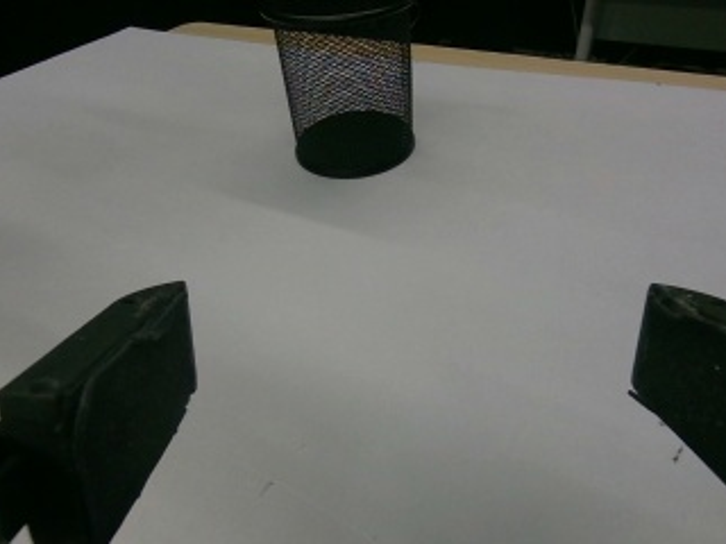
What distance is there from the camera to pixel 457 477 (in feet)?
0.557

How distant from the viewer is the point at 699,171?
11.27 inches

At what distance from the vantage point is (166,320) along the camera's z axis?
77mm

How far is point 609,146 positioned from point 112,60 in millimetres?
499

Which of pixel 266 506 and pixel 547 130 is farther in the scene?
pixel 547 130

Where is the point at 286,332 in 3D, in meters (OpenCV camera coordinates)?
(-0.035, 0.027, 0.226)

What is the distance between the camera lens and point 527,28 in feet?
5.635

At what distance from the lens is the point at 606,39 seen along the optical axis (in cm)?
155.0

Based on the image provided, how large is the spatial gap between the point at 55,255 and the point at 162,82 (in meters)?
0.248

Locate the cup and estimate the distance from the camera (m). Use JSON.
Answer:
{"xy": [348, 91], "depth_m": 0.279}

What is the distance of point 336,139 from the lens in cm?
29.9

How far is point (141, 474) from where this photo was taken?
2.77 inches

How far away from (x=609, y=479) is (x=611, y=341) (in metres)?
0.061

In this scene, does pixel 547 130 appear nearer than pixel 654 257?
No

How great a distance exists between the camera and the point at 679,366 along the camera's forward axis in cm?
7.9

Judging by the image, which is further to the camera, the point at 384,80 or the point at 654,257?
the point at 384,80

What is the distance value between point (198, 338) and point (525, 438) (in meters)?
0.147

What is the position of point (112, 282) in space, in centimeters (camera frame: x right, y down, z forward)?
(-13.3, 0.5, 26.3)
